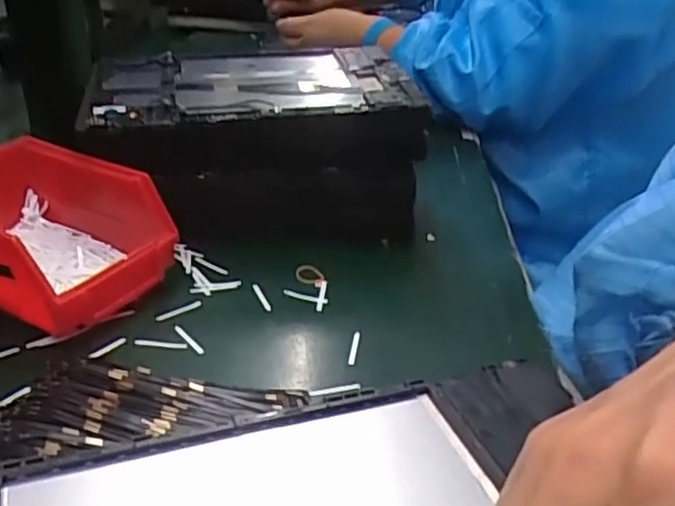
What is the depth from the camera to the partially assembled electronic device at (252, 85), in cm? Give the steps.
Edges: (86, 96), (412, 81)
Real span across the line of sight ≈ 25.4 cm
Apparent span = √((412 − 86)² + (96 − 81)²) = 326 px
Focal length ≈ 680 px
Depth = focal length × real span / apparent span = 680 × 25.4 / 326 = 53.0 cm
